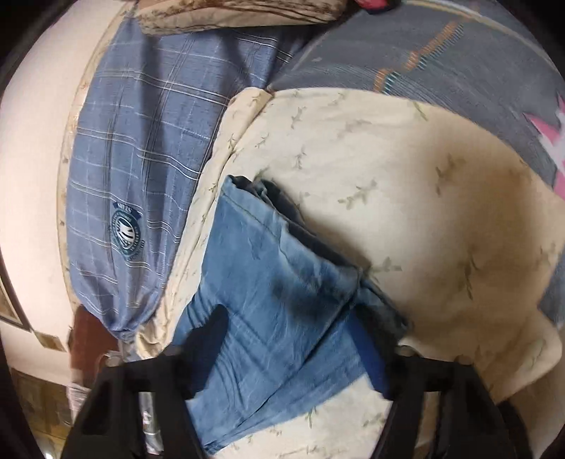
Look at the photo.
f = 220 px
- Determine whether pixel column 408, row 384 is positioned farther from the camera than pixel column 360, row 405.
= No
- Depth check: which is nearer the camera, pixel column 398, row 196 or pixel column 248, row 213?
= pixel column 398, row 196
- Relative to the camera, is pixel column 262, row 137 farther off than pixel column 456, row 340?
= Yes
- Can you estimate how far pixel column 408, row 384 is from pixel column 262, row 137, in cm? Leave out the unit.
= 25.6
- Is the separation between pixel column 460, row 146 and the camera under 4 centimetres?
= No
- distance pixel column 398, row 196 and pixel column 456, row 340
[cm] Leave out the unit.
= 8.4
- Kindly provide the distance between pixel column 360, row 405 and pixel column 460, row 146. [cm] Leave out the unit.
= 16.3
